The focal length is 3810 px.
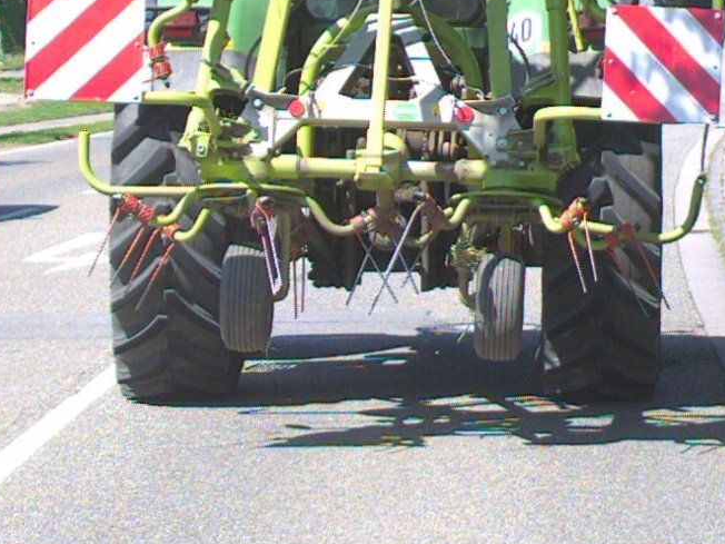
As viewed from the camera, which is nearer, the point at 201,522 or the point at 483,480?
the point at 201,522

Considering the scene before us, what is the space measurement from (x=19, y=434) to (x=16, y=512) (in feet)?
8.53

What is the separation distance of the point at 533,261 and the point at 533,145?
1.68 ft

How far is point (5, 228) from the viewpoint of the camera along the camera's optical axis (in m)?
30.5

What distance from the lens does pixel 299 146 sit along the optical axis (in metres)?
13.9

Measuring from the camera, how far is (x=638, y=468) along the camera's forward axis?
13.8 metres

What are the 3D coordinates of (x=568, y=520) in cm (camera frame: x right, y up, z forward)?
(67, -80, 1236)

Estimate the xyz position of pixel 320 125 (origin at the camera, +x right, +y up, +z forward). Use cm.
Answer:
(-16, 54, 1402)

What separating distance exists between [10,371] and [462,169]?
3.08 meters

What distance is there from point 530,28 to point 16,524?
3.01 metres

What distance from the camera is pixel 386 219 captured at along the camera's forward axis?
622 inches

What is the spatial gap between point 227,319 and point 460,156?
1197 mm

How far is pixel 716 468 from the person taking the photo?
45.4 ft

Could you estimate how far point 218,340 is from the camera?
15416 mm

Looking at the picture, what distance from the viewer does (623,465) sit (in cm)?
1385

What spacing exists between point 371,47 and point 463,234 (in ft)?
2.80

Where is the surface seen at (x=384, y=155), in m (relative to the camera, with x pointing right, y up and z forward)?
(0.09, 0.48, 15.68)

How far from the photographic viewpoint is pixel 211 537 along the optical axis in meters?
12.0

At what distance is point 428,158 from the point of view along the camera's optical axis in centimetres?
1418
